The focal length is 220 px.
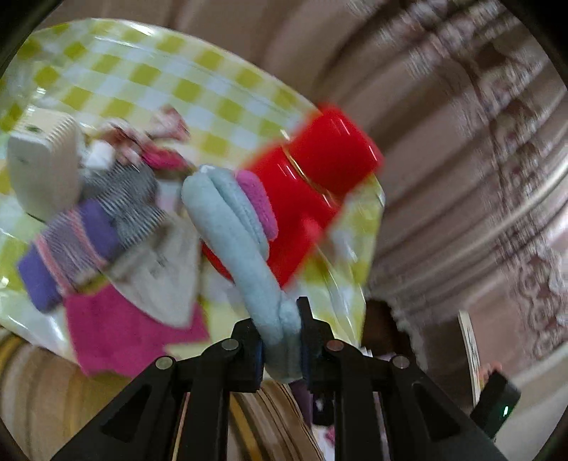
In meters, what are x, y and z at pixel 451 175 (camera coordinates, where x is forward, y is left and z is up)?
(0.612, -0.645, 0.260)

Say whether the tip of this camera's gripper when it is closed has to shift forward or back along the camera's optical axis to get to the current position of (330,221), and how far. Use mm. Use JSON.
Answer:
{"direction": "forward", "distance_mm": 83}

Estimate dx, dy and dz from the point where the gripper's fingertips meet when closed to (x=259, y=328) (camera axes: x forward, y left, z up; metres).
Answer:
(-0.044, 0.009, 0.000)

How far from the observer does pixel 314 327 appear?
9.0 centimetres

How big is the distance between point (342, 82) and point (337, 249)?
445 millimetres

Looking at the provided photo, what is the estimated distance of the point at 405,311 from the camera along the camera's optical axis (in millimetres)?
1518

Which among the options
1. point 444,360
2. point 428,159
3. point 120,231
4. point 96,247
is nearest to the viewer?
point 96,247

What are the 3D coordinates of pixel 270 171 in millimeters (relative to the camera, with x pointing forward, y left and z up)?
(193, 10, 67)

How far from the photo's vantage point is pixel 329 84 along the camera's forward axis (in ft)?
1.51

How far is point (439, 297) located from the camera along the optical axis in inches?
51.04

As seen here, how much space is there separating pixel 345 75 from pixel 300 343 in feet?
2.00

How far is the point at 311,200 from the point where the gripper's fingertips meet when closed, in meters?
0.10

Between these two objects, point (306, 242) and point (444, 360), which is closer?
point (306, 242)

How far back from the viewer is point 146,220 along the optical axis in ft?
0.67

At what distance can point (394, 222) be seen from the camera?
82.1 cm

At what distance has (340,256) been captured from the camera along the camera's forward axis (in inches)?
16.06

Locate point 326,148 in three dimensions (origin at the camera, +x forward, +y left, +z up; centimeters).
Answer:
(17.1, -3.9, 8.1)

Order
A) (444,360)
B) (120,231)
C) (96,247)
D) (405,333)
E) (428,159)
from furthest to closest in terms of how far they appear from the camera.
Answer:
(405,333), (444,360), (428,159), (120,231), (96,247)

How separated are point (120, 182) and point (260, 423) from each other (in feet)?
1.01

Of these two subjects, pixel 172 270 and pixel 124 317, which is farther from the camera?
pixel 172 270

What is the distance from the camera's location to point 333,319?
35.7 cm

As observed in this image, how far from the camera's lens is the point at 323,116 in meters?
0.17

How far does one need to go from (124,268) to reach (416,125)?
79.1cm

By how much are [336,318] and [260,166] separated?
0.29m

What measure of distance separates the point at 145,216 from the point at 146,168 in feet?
0.28

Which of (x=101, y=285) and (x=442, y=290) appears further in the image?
(x=442, y=290)

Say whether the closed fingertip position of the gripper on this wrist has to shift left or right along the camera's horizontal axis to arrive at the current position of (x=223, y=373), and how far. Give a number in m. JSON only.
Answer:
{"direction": "left", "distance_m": 0.019}
